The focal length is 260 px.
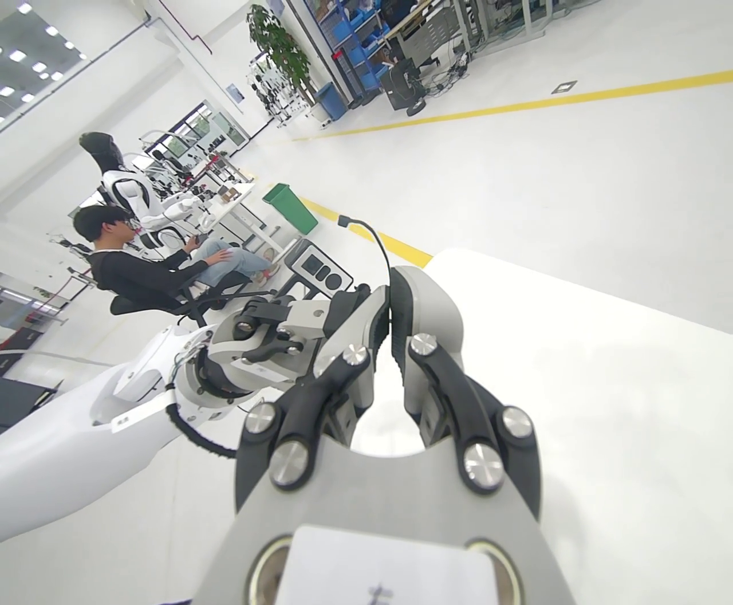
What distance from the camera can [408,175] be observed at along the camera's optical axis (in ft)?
7.353

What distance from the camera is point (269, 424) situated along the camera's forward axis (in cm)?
6.7

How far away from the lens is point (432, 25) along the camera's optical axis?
318.4 centimetres

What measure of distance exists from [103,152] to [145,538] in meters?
2.470

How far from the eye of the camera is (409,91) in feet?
10.198

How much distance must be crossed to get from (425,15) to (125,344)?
5362mm

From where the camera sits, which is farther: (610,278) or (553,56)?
(553,56)

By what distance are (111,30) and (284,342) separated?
732.0 centimetres

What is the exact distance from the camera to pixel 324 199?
9.394ft

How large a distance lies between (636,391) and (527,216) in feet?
4.094

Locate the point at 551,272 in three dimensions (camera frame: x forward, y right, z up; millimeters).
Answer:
(1089, 698, 44)

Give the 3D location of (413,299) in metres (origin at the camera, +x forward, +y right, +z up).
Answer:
(0.100, 0.010, -0.006)

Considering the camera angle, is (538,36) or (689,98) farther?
(538,36)

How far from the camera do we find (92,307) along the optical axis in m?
3.810

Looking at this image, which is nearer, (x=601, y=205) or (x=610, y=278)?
(x=610, y=278)

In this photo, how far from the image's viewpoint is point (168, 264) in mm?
1926

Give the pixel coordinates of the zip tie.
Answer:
(381, 248)

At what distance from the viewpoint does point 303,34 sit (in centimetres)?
413.8
